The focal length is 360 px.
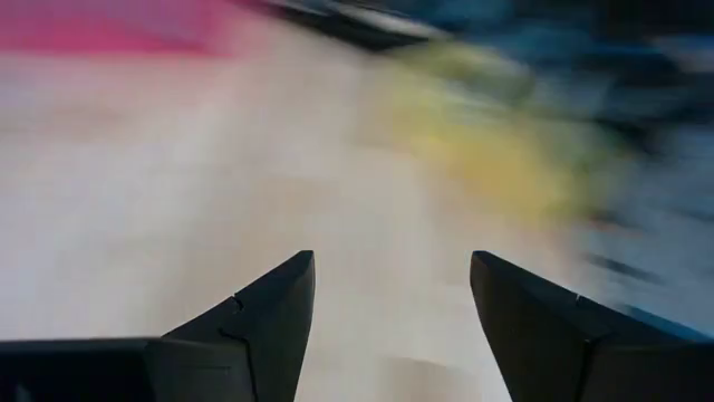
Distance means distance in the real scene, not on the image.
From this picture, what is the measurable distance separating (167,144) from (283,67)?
0.194m

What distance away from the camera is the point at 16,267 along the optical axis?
0.209 m

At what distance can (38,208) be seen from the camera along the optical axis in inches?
9.20

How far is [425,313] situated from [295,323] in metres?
0.232

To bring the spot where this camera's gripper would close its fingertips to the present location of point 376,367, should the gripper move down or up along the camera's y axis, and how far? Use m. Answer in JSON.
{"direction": "down", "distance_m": 0.095}

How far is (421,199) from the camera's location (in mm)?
384

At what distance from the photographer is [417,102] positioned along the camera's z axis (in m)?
0.510

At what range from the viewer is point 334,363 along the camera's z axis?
0.243 metres

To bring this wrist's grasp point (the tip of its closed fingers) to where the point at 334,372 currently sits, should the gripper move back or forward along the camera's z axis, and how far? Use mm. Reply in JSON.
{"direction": "forward", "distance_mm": 130}

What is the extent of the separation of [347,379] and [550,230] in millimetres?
324

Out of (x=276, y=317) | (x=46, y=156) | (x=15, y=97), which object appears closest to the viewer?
(x=276, y=317)

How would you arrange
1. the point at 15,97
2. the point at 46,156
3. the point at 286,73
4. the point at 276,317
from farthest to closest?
the point at 286,73 → the point at 15,97 → the point at 46,156 → the point at 276,317

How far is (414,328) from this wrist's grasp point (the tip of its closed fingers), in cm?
19.3

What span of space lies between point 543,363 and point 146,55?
431 mm

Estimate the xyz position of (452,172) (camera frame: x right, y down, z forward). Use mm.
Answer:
(108, -38, 425)

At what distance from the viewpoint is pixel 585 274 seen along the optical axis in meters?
0.412

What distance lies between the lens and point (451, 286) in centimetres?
32.4

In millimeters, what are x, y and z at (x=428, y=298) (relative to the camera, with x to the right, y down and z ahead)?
(58, 80, 307)

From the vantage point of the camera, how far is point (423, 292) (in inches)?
12.16

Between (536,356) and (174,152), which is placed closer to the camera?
(536,356)

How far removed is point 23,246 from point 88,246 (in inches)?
1.26

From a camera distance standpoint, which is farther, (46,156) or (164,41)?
(164,41)

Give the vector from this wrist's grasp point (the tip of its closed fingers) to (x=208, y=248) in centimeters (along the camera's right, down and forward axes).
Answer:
(-12.1, 1.3, 15.1)

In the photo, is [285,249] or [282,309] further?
[285,249]

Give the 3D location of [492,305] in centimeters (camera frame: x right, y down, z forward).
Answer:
(3.4, 2.6, 9.2)

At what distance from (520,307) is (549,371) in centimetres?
1.4

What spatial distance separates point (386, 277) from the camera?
0.304 metres
